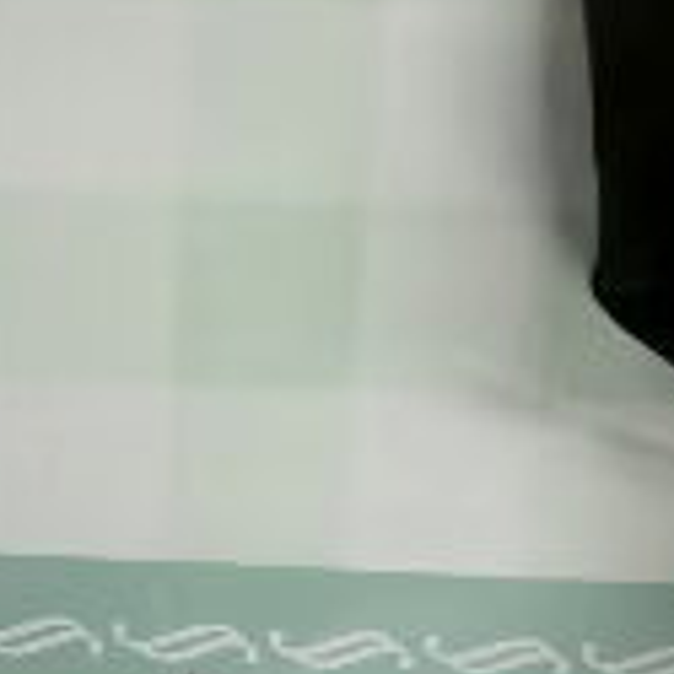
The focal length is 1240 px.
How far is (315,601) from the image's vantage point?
28.7cm

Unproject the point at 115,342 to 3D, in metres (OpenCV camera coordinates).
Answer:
(-0.049, 0.001, 0.273)

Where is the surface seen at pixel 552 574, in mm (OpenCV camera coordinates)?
(50, 55, 293)

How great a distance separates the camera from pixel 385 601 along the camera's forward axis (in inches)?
11.39

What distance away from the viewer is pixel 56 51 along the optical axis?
264 mm

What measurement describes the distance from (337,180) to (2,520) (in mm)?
107

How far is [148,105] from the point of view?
268 millimetres

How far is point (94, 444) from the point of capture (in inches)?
10.85

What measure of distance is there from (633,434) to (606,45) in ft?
0.28

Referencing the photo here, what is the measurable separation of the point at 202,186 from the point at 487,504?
97mm

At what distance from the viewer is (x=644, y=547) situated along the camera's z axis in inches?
11.63

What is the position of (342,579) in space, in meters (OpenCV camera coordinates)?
(0.002, 0.057, 0.287)

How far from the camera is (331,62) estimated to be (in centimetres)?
27.2

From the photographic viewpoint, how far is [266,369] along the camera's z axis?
279 millimetres

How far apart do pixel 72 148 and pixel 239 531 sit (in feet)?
0.31

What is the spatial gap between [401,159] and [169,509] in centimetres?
9.3

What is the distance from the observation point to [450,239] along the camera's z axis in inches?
11.05

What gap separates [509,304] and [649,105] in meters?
0.05
